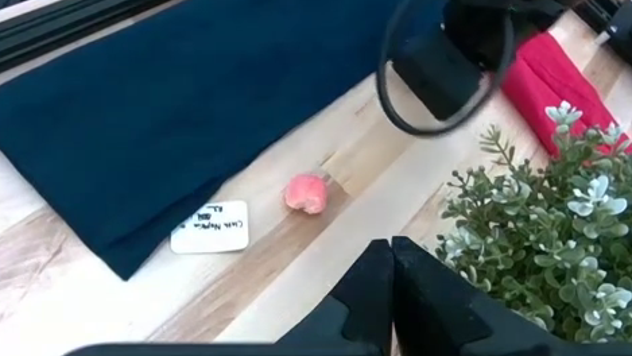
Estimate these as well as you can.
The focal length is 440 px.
[INFO] true distance the white label at (210, 227) to the point at (427, 69) (millimeters): 180
[INFO] true distance the point at (511, 47) to the point at (310, 275) (millimeters): 215
[INFO] true distance the point at (377, 279) to the point at (442, 204) (millimeters): 308
